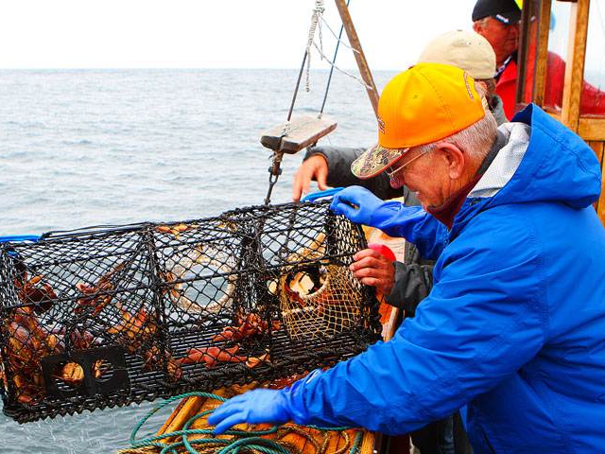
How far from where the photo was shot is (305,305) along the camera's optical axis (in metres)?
2.55

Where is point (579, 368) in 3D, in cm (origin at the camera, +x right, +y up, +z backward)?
(69, -35, -133)

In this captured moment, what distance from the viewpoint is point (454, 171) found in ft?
4.77

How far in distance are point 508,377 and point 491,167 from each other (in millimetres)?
550

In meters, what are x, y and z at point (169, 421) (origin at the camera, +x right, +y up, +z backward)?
(-0.58, -0.85, -2.29)

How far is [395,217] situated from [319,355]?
2.16 ft

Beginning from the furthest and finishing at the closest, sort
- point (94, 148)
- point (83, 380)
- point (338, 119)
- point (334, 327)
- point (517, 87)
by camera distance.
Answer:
point (338, 119)
point (94, 148)
point (517, 87)
point (334, 327)
point (83, 380)

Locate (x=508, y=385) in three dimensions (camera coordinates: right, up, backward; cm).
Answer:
(54, -42, -140)

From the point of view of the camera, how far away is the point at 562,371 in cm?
134

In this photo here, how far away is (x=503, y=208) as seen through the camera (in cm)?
129

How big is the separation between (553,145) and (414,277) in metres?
1.00

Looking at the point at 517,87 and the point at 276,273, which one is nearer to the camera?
the point at 276,273

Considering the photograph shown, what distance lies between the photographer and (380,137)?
1564mm

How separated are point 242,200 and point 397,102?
37.2 feet

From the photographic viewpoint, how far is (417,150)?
1.47 metres

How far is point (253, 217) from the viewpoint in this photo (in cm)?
228

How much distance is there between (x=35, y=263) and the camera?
7.56ft

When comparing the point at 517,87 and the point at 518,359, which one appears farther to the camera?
the point at 517,87

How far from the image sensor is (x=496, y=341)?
1.25m

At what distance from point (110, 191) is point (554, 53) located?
1188 centimetres

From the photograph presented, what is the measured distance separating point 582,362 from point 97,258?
1809 mm

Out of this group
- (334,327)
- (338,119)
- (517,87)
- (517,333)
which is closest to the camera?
(517,333)

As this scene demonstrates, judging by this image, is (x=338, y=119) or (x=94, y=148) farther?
(x=338, y=119)
